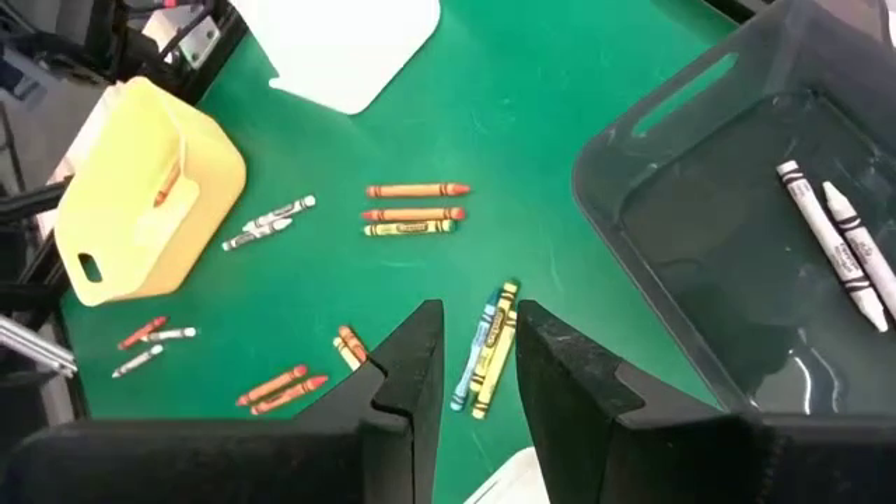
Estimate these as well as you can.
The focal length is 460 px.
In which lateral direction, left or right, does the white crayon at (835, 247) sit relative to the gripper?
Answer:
right
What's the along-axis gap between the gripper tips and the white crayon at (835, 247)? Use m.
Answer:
around 0.114 metres
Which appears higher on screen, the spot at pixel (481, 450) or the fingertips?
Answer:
the fingertips
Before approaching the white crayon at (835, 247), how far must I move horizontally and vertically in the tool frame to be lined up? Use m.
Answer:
right 0.183 metres / down 0.023 metres
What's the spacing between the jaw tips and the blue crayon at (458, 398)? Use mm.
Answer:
around 221 millimetres
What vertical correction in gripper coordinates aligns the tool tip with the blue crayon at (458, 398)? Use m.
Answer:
down 0.152 metres
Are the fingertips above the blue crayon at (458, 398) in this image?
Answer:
yes
